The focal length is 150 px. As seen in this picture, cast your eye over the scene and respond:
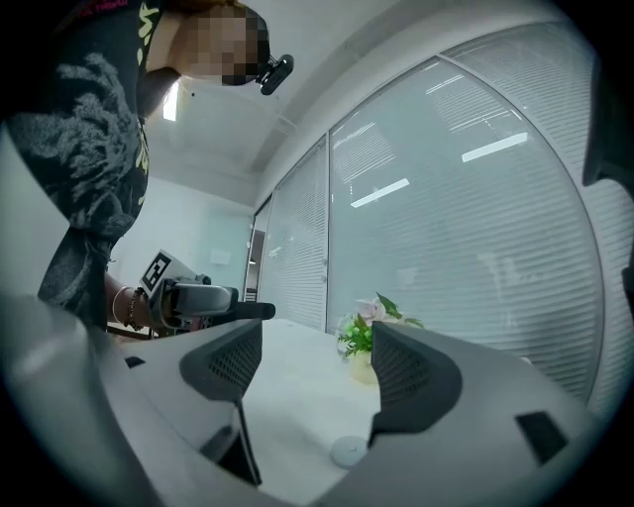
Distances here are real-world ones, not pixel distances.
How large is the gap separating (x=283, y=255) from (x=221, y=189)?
1993mm

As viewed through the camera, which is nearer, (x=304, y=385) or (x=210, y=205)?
(x=304, y=385)

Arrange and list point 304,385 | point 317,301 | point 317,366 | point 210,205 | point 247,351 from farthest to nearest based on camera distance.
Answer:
1. point 210,205
2. point 317,301
3. point 317,366
4. point 304,385
5. point 247,351

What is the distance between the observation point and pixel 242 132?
1.857m

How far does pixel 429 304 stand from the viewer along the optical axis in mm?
402

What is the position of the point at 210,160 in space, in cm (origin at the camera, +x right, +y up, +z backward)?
(-190.4, 159.3, -214.3)

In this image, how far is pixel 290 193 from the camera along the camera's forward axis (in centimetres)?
142.3

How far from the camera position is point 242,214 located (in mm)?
2394

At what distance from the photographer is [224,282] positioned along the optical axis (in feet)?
6.701

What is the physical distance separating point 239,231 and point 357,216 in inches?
85.87

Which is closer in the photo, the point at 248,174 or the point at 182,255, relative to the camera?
the point at 182,255

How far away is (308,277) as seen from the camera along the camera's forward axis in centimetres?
92.0

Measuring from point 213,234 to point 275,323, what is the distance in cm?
194.3

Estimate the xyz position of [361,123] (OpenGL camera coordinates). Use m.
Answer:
(0.305, 0.838, -0.799)

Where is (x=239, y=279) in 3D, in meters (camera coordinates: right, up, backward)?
(-1.207, -0.496, -2.187)

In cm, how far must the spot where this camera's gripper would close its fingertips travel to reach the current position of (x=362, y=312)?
27.8

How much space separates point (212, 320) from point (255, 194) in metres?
2.839

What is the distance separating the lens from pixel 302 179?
1.295 m

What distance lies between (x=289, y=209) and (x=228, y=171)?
6.506 feet

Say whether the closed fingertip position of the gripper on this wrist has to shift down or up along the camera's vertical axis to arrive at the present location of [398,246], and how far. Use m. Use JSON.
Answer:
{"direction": "up", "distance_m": 0.063}

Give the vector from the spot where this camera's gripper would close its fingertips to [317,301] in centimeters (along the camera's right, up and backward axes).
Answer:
(1.8, -24.5, -70.2)

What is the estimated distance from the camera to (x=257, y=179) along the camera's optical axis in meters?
2.673

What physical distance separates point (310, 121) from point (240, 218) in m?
1.823

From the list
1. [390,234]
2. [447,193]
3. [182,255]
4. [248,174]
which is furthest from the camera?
[248,174]

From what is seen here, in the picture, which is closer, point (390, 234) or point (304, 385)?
point (304, 385)

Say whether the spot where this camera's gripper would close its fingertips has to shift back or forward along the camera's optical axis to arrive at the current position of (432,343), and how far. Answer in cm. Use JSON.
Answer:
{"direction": "back", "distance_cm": 6.0}

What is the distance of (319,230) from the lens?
3.045ft
